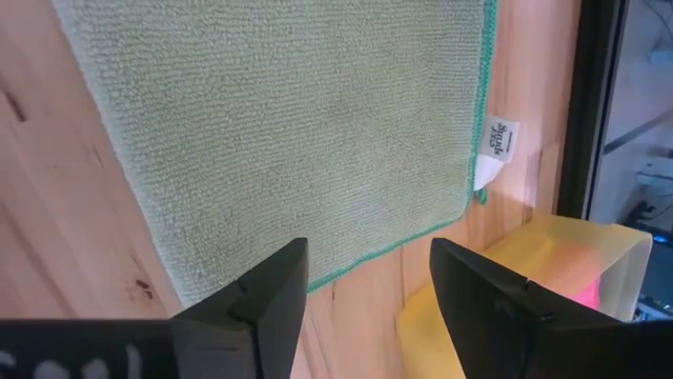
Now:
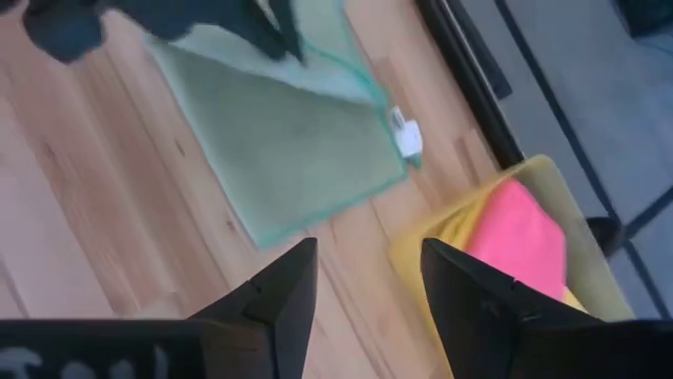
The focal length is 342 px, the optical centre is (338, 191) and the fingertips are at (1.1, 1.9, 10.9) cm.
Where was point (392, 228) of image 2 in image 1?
[415, 290]
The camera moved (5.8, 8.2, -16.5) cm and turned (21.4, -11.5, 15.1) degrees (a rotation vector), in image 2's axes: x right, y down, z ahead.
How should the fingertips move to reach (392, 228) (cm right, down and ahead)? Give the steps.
Match in image 1: (415, 290)
Lens distortion: small
Corrected for the turn = (415, 290) rotated by (-21.4, 11.5, -15.1) degrees = (568, 426)
Shift in y = 426 - 228 = 198 px
Pixels from centre = 426 - 191 = 235 px
Depth = (focal length · move down - pixels from centre · move ahead) / shift = (342 · 8.2 - 235 · (-16.5)) / 198 = (2804.4 - (-3877.5)) / 198 = 6681.9 / 198 = 33.7 cm
Right of the camera = (x - centre x) · depth / focal length = (392 - 338) · 33.7 / 342 = 5.3 cm
Down from the camera = (y - centre y) · depth / focal length = (228 - 191) · 33.7 / 342 = 3.6 cm
Offset = (right, down, depth) - fingertips = (5.3, 3.6, 33.7) - (1.1, 1.9, 10.9) = (4.2, 1.7, 22.8) cm
Is that point where the fingertips would close? no
